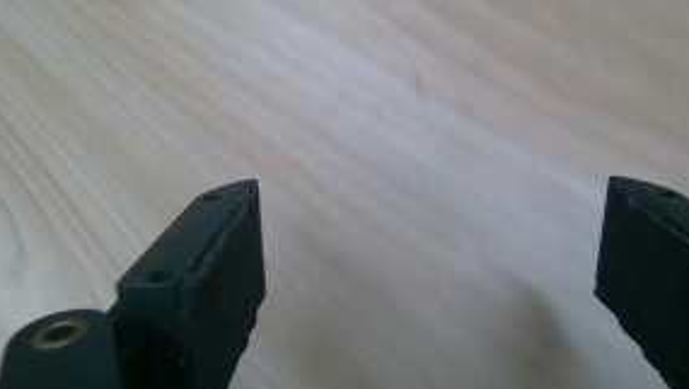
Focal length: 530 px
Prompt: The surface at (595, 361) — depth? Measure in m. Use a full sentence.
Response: From where the picture was taken, the surface at (595, 361) is about 0.111 m away.

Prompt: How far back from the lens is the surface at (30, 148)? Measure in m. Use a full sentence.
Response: The range from the camera to the surface at (30, 148) is 0.144 m.

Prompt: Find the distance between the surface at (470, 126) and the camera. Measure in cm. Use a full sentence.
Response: Seen from the camera, the surface at (470, 126) lies at a depth of 13.8 cm.

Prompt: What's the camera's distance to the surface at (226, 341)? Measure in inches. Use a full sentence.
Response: Relative to the camera, the surface at (226, 341) sits at a depth of 3.0 in.

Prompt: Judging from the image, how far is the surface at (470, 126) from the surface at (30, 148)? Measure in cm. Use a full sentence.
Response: The segment joining the surface at (470, 126) and the surface at (30, 148) has a length of 11.6 cm.

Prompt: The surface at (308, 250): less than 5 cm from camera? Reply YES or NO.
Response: NO

